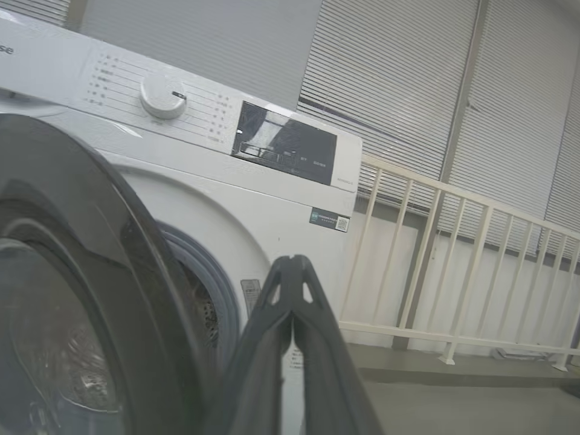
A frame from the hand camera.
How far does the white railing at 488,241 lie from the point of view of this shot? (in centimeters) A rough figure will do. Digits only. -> 147
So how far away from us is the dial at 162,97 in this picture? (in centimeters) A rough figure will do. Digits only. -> 36
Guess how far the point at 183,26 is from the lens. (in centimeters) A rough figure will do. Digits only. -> 110
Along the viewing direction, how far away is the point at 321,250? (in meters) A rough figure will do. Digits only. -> 0.44
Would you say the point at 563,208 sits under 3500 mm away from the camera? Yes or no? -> Yes
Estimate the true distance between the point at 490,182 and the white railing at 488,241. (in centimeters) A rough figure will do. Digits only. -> 32
